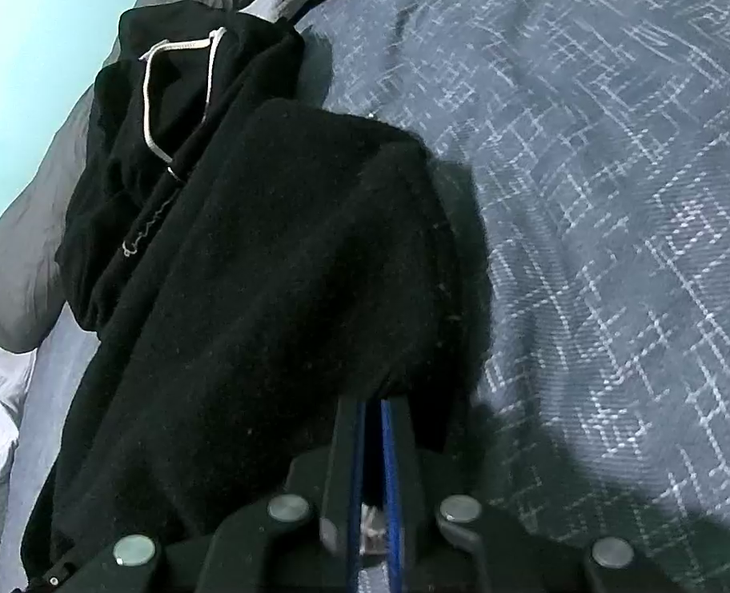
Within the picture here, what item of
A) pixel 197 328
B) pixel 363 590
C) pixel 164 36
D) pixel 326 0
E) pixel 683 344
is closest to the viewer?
pixel 683 344

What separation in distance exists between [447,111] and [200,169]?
148mm

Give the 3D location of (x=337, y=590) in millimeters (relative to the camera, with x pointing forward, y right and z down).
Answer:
(67, -4, 46)

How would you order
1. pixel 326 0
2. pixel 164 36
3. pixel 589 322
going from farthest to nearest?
1. pixel 164 36
2. pixel 326 0
3. pixel 589 322

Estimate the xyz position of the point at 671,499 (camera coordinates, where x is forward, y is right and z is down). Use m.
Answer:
(0.085, 0.067, 0.045)

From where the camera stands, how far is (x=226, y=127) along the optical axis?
0.28m

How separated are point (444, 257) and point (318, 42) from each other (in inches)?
11.87

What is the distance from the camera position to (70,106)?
3.309ft

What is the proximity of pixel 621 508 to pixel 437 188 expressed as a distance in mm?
131

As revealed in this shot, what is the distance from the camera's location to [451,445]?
5.50 inches

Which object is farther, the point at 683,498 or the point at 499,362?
the point at 499,362

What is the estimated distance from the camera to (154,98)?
38.3cm

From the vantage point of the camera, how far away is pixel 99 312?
36.8 cm

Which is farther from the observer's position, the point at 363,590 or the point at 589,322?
the point at 363,590

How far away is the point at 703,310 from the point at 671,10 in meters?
0.11

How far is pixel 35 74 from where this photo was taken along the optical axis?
0.93 m

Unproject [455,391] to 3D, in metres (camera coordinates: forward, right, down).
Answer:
(0.145, 0.027, 0.029)

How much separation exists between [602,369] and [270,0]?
46.6 centimetres

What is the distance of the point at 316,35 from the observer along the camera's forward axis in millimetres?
382

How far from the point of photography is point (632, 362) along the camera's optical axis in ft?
0.35

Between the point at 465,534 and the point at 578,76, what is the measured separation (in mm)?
148

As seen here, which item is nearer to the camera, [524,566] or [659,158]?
[524,566]

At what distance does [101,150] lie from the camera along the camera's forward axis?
462mm
